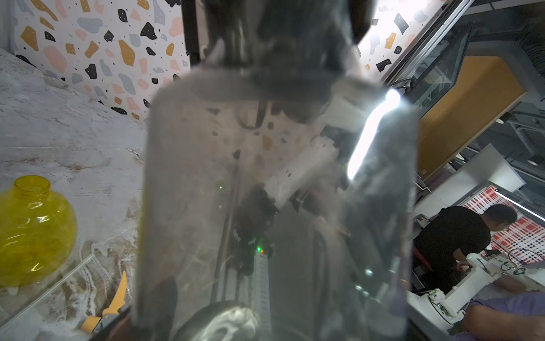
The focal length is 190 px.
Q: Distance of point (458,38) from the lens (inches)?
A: 19.0 inches.
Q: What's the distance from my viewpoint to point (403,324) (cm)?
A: 8.1 centimeters.
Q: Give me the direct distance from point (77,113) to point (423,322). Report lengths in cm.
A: 74.9 centimeters.
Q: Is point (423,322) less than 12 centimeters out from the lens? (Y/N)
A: Y.
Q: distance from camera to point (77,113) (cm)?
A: 50.8 centimeters.
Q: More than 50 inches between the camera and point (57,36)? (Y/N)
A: N.
